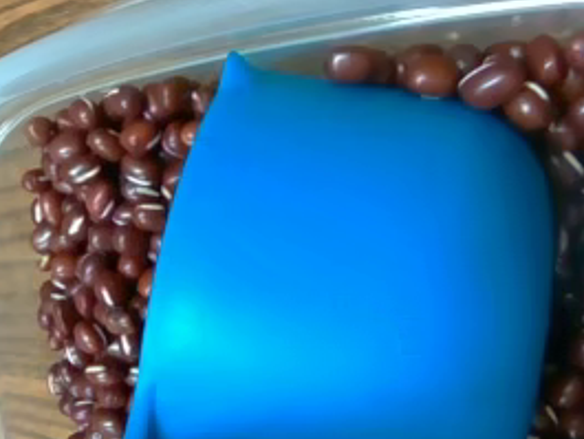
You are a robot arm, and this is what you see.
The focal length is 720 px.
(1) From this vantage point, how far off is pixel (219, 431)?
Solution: 9.6 centimeters
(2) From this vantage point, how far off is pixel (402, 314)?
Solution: 10.0 centimeters
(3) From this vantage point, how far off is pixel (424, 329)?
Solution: 10.0 centimeters
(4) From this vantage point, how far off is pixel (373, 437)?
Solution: 9.8 centimeters
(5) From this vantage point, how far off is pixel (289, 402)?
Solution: 9.7 centimeters
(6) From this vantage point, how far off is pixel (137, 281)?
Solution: 13.9 centimeters
